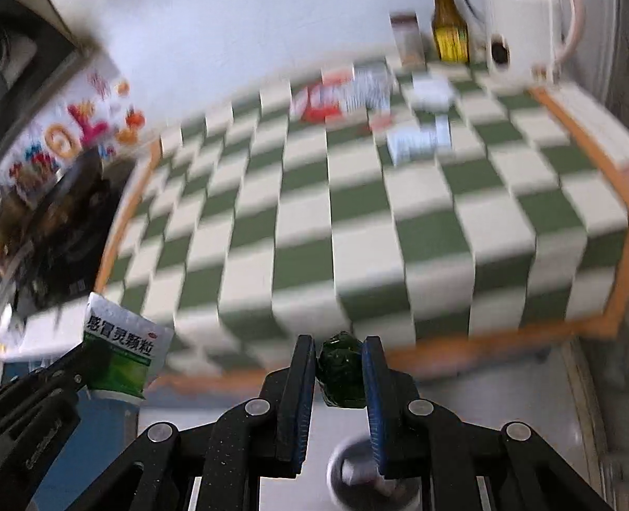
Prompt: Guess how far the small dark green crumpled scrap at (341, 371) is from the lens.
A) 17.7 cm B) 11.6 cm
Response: B

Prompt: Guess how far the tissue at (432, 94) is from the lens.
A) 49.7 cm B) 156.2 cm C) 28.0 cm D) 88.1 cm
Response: A

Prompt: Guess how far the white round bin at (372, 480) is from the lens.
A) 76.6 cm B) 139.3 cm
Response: A

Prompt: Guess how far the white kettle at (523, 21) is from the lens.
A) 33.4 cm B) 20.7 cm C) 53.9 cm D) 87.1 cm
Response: A

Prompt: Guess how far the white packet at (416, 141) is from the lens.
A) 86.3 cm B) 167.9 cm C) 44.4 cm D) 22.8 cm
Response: C

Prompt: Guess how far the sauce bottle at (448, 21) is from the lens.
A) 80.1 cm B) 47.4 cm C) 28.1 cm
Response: B

